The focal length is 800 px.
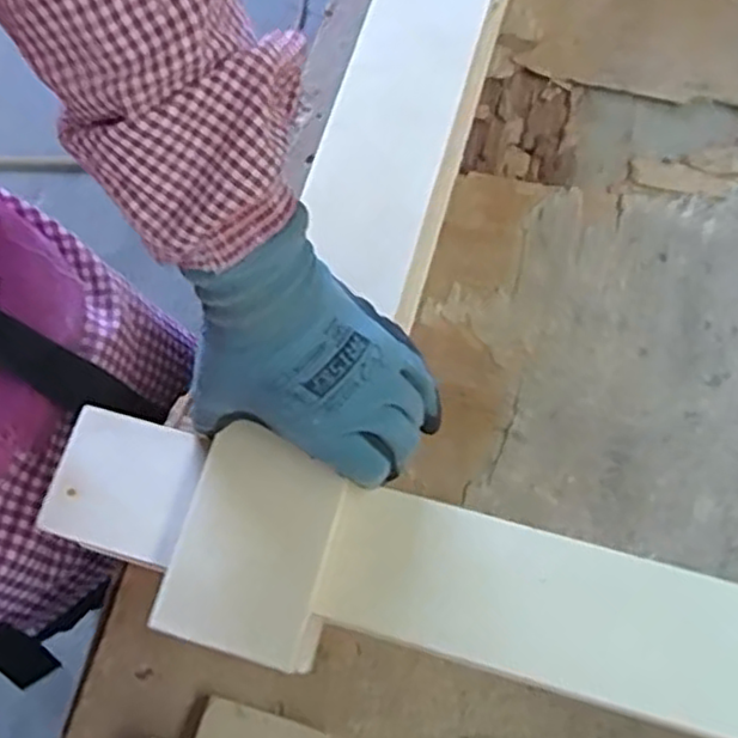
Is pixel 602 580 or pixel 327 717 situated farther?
pixel 327 717

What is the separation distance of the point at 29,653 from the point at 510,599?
0.34 metres

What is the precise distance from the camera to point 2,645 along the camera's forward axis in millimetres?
511

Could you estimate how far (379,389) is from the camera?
39.3 cm

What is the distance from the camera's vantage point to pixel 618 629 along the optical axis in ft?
1.23

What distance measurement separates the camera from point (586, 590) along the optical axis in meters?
0.38

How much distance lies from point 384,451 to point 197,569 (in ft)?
0.35

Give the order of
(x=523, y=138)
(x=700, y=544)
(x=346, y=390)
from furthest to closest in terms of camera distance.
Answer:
(x=523, y=138) → (x=700, y=544) → (x=346, y=390)

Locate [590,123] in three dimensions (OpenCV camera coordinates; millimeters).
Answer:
(158, -175, 582)

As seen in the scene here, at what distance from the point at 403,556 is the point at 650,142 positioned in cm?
35.6

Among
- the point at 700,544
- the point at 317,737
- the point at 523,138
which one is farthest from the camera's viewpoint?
the point at 523,138

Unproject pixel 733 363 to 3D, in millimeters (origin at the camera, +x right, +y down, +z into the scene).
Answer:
(232, -3, 516)

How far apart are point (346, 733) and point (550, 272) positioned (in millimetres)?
317

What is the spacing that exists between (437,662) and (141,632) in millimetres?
171

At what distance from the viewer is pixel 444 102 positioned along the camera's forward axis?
0.48m

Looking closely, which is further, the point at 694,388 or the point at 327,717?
the point at 694,388

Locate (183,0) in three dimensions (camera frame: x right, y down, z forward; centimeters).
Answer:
(-6.5, -12.8, 28.0)

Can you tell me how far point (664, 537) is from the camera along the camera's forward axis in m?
0.47

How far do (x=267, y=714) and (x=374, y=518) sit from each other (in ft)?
0.42

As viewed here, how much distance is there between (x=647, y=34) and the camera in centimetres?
60.2

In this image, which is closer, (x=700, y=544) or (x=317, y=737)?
(x=317, y=737)

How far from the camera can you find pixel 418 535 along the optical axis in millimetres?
400

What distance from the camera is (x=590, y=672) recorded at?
371mm
